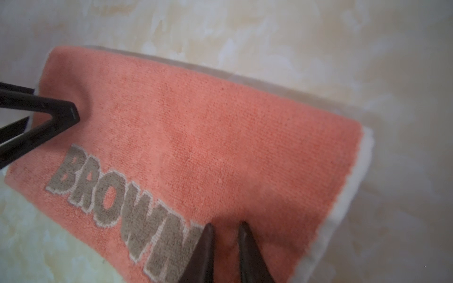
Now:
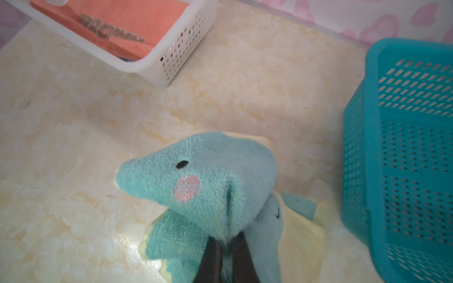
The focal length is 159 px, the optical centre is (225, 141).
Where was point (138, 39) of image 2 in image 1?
out of view
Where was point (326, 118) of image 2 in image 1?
out of view
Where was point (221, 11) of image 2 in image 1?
out of view
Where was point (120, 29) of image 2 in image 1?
out of view
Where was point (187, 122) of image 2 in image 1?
out of view
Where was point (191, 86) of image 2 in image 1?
out of view
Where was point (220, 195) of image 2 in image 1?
moved
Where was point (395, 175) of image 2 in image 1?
out of view
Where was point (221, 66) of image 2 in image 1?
out of view
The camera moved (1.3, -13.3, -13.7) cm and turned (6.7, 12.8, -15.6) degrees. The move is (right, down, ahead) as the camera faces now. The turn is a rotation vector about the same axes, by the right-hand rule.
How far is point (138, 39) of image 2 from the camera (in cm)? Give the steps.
In image 1: out of view, so can't triangulate
Depth ≈ 29.0 cm
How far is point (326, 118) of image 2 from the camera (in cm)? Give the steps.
In image 1: out of view, so can't triangulate
Depth ≈ 28.6 cm
